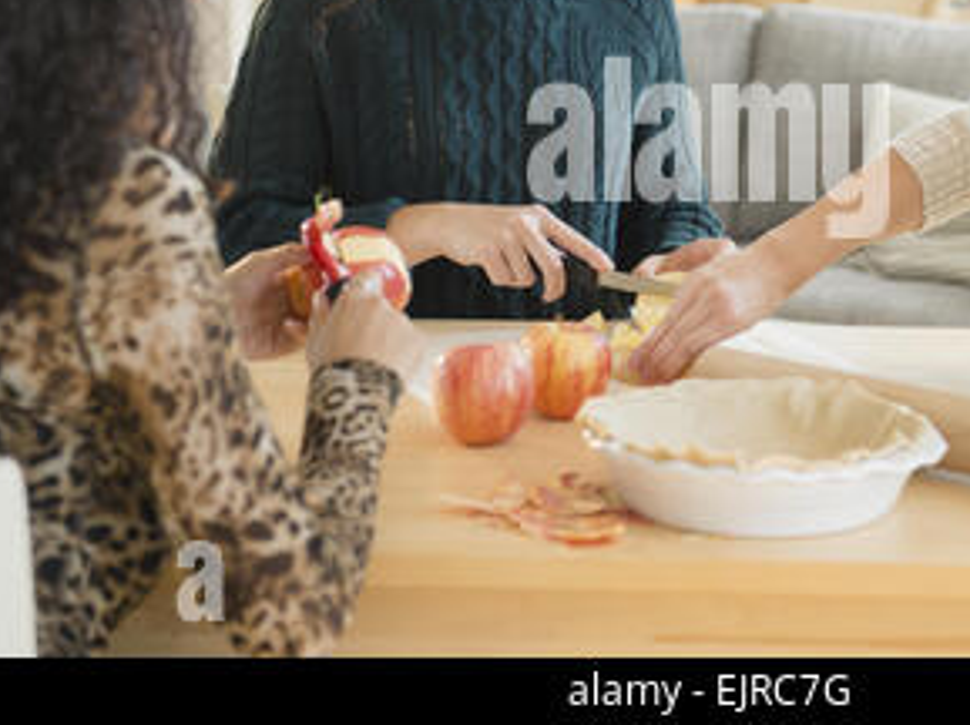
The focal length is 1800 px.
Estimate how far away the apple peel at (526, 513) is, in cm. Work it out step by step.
Edge pixels: (449, 499), (617, 540)
Physical size ≈ 12.1 cm
Size in pixels = √((617 − 449)² + (540 − 499)²) = 173 px
Depth = focal length × physical size / size in pixels = 1800 × 12.1 / 173 = 125.9 cm
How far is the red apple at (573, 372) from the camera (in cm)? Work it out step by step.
Edge pixels: (568, 322), (568, 422)
Physical size ≈ 8.2 cm
Size in pixels = 422 − 322 = 100 px
Depth = focal length × physical size / size in pixels = 1800 × 8.2 / 100 = 147.6 cm
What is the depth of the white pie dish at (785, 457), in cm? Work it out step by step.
Edge pixels: (588, 448), (946, 448)
Physical size ≈ 24.7 cm
Size in pixels = 946 − 588 = 358 px
Depth = focal length × physical size / size in pixels = 1800 × 24.7 / 358 = 124.2 cm
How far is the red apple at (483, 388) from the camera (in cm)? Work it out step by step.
Edge pixels: (483, 341), (483, 447)
Physical size ≈ 8.2 cm
Size in pixels = 447 − 341 = 106 px
Depth = focal length × physical size / size in pixels = 1800 × 8.2 / 106 = 139.2 cm
